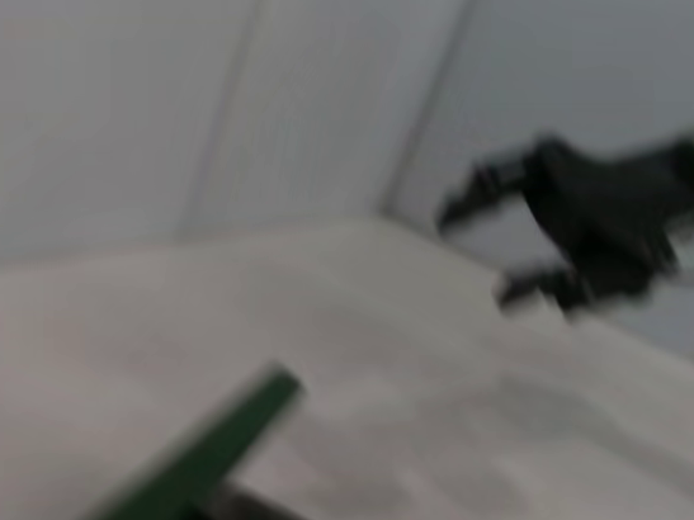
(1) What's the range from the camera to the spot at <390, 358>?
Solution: 54.5 centimetres
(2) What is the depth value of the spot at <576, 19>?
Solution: 80.9 centimetres
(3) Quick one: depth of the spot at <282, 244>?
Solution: 69.7 centimetres
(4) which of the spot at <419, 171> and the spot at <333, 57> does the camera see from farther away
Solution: the spot at <419, 171>
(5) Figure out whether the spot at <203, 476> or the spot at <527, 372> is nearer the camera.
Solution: the spot at <203, 476>
